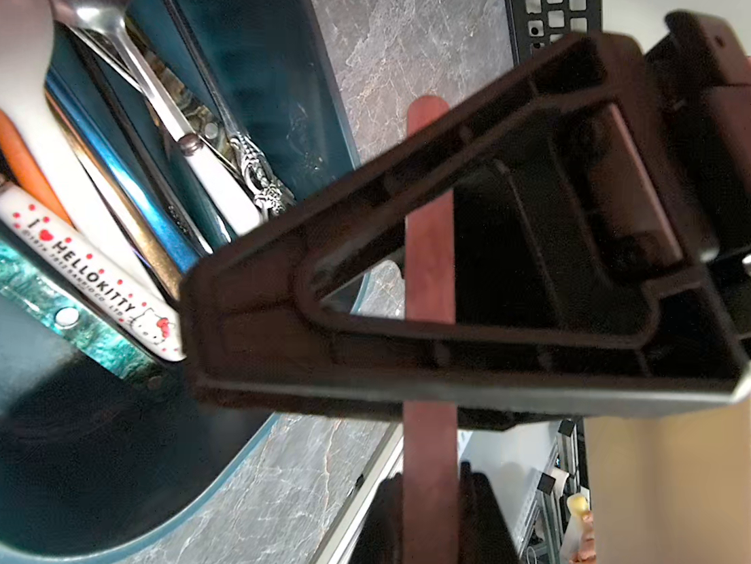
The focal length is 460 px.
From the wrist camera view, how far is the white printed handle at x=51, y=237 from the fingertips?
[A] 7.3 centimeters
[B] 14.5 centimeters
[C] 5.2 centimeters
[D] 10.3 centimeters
[B] 14.5 centimeters
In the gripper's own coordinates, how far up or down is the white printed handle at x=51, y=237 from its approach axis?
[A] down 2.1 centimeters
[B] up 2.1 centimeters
[B] up 2.1 centimeters
